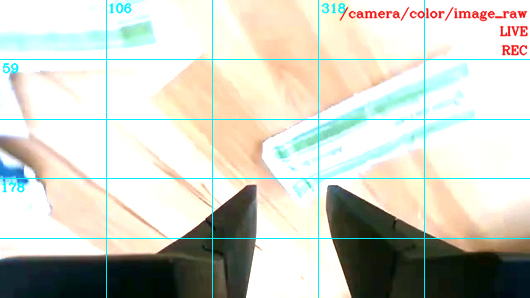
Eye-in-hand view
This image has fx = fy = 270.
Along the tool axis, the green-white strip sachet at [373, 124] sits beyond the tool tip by 15 millimetres.
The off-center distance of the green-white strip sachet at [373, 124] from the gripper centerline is 33 millimetres right.
